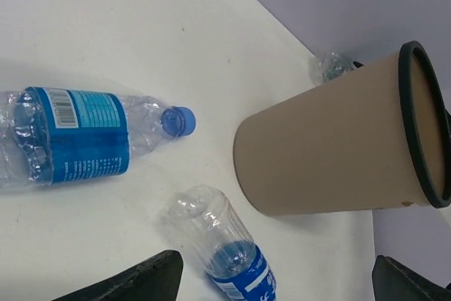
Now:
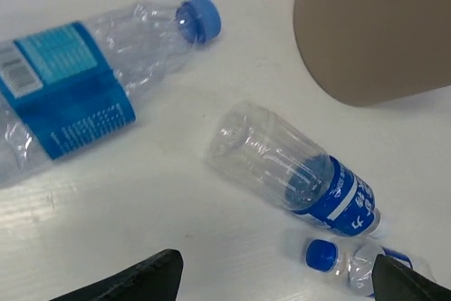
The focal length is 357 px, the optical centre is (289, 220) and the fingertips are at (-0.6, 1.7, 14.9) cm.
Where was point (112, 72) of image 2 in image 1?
[127, 134]
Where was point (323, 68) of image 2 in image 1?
[251, 180]
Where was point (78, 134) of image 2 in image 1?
[83, 170]
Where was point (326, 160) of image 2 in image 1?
[253, 243]
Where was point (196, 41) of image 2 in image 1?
[178, 134]
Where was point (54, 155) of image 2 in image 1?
[56, 180]
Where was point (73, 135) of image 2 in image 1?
[80, 169]
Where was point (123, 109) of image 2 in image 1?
[122, 163]
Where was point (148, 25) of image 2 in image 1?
[150, 113]
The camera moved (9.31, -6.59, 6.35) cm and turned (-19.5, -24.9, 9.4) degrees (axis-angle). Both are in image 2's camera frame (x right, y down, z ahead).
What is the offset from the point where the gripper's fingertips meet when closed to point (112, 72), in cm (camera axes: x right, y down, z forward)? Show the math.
Match in image 1: (127, 134)
Lens distortion: small
Without the rotation = (127, 134) rotated by (19.5, 24.9, -9.4) degrees = (261, 23)
Parallax in x = 261 - 112 = 149 px
Pixels from centre = 261 - 289 = -28 px
Depth = (focal length × move right - pixels from centre × move ahead) / parallax = (357 × 9.31 - (-28) × 6.35) / 149 = (3323.67 - (-177.8)) / 149 = 3501.47 / 149 = 23.5 cm
Right of the camera ≈ -11.8 cm
Down from the camera ≈ -9.9 cm
From the fingertips = (right, down, depth) - fingertips = (-11.8, -9.9, 23.5) - (-0.6, 1.7, 14.9) = (-11.2, -11.6, 8.6) cm
Between the fingers? no
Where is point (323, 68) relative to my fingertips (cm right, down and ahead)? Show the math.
Match in image 1: (251, 180)
Lens distortion: small
Without the rotation = (251, 180) rotated by (19.5, 24.9, -9.4) degrees = (397, 34)
Parallax in x = 397 - 323 = 74 px
Pixels from centre = 397 - 289 = 108 px
Depth = (focal length × move right - pixels from centre × move ahead) / parallax = (357 × 9.31 - 108 × 6.35) / 74 = (3323.67 - 685.8) / 74 = 2637.87 / 74 = 35.6 cm
Right of the camera ≈ 3.4 cm
Down from the camera ≈ -15.3 cm
From the fingertips = (right, down, depth) - fingertips = (3.4, -15.3, 35.6) - (-0.6, 1.7, 14.9) = (4.0, -17.0, 20.7) cm
Between the fingers? no
